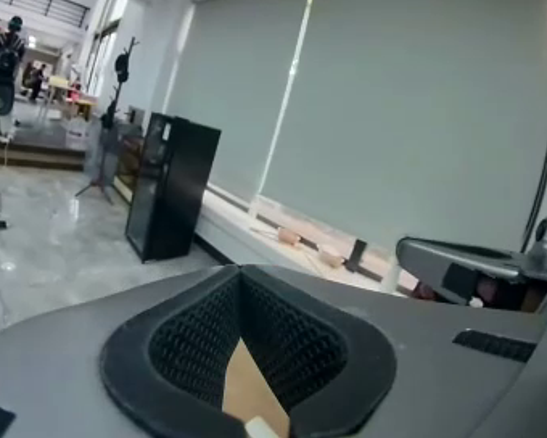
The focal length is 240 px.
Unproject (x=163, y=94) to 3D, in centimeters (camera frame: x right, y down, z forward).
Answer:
(-131.5, -145.4, 245.6)

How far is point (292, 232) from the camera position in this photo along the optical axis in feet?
5.999

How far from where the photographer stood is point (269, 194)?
74.24 inches

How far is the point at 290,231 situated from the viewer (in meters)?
1.827

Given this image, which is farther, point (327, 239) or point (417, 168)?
point (327, 239)

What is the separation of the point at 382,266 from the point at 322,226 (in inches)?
19.05

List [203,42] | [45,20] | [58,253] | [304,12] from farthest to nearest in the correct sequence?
[45,20] → [203,42] → [304,12] → [58,253]

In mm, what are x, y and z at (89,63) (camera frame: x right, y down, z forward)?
(-3851, -3057, 3493)

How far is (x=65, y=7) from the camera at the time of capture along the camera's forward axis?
291.5 cm

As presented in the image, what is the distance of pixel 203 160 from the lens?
5.193 feet

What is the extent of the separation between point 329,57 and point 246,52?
81.2cm

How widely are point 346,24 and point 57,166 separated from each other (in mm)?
3413

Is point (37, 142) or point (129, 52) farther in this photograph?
point (37, 142)

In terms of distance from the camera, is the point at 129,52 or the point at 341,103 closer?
the point at 341,103

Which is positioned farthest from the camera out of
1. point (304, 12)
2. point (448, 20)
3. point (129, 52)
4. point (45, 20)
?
point (45, 20)

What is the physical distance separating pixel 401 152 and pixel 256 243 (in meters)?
1.092

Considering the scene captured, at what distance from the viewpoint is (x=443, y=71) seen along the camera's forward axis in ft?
3.687

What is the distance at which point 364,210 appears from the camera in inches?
60.24

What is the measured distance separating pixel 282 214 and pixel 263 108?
0.862 meters

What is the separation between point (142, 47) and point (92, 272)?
2977mm

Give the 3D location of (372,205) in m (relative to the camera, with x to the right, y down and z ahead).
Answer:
(0.605, -0.066, 1.497)

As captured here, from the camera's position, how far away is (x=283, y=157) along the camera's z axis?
1774 millimetres

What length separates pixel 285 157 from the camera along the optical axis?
1771 millimetres
